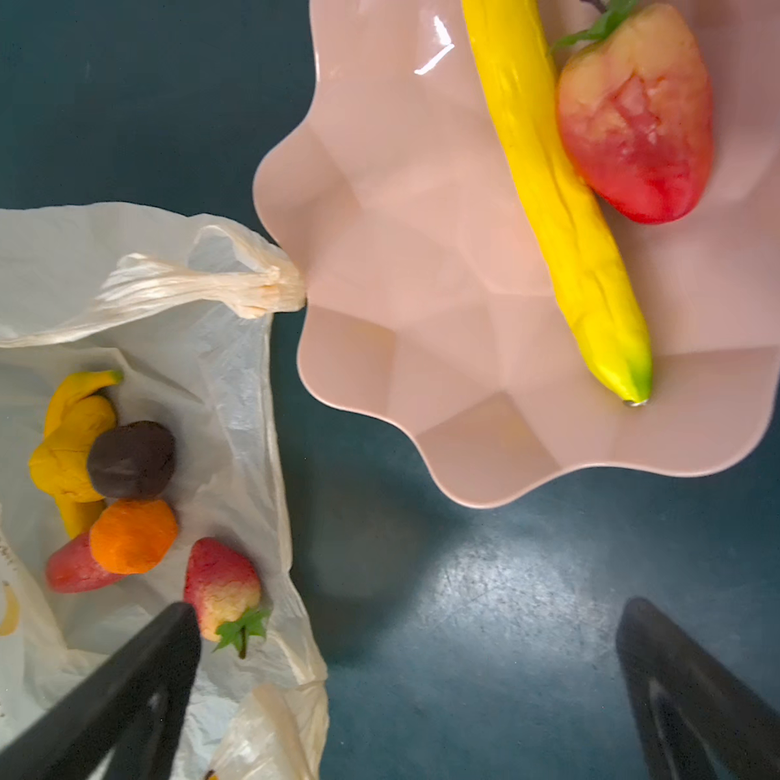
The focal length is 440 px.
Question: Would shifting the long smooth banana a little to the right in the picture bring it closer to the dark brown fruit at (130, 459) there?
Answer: No.

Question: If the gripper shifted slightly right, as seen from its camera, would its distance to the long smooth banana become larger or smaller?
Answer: Smaller.

